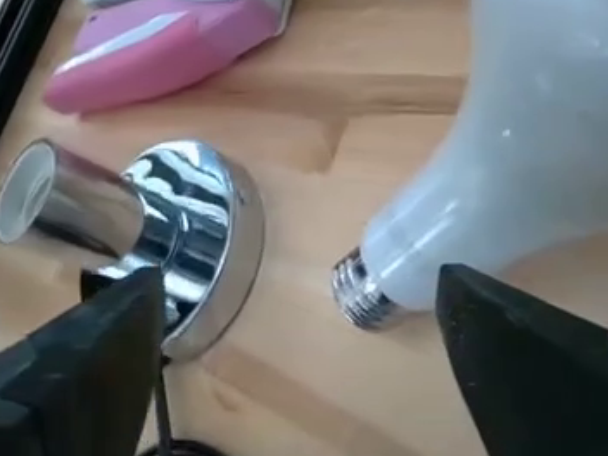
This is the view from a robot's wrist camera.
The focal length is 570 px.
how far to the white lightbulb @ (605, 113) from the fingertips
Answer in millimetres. 67 millimetres
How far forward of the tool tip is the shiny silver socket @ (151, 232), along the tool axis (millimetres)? 110 millimetres
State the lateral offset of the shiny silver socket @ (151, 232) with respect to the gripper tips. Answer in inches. 2 inches to the left
